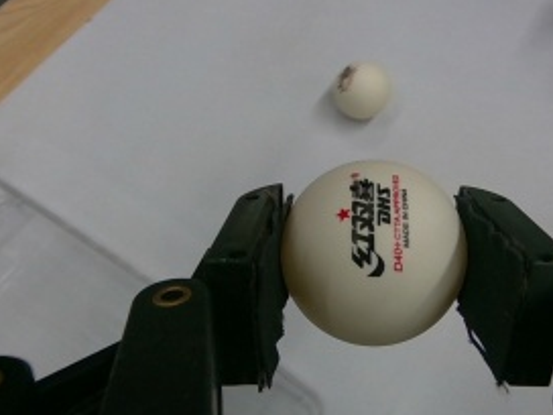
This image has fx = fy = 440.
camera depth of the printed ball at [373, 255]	71 mm
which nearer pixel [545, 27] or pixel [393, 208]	pixel [393, 208]
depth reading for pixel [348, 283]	72 mm
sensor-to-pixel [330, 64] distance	343 mm
